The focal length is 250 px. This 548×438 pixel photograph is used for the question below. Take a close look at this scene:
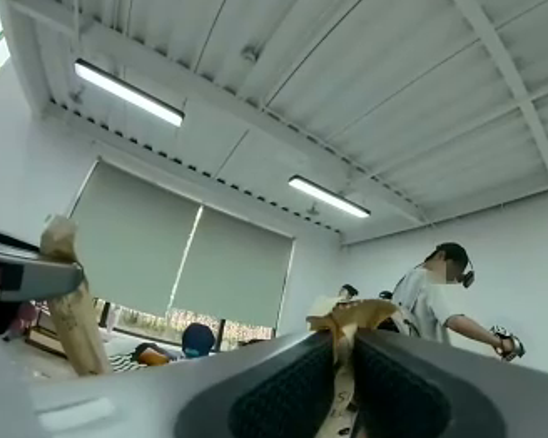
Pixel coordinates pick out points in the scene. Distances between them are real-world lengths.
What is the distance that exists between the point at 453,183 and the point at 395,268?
5.466ft

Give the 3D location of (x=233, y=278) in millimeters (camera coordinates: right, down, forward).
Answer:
(-674, 950, 4142)

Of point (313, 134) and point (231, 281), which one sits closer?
point (313, 134)

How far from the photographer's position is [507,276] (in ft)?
6.673

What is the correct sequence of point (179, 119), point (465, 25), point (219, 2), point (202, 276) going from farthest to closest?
point (202, 276) → point (179, 119) → point (219, 2) → point (465, 25)

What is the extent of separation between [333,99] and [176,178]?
275.2 cm

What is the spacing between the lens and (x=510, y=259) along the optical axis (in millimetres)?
2048

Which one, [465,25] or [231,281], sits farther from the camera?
[231,281]

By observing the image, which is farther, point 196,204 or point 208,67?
point 196,204

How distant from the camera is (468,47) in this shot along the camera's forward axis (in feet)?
3.752

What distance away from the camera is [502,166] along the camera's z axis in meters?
1.976

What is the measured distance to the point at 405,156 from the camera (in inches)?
93.14

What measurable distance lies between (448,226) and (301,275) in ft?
8.698

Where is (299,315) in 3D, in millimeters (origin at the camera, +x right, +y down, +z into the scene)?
(407, 1702, 4343)

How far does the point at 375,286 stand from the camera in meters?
3.843

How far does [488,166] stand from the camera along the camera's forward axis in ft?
6.765

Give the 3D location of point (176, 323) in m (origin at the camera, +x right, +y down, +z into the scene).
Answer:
(-1.487, 1.522, 3.680)

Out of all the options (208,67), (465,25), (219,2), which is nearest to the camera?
(465,25)

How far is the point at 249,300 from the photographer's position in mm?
4175

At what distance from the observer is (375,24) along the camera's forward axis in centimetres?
128.9

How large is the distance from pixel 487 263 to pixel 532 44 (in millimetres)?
2444

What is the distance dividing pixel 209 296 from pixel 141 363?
1449 millimetres

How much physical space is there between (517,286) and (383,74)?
2.656 metres
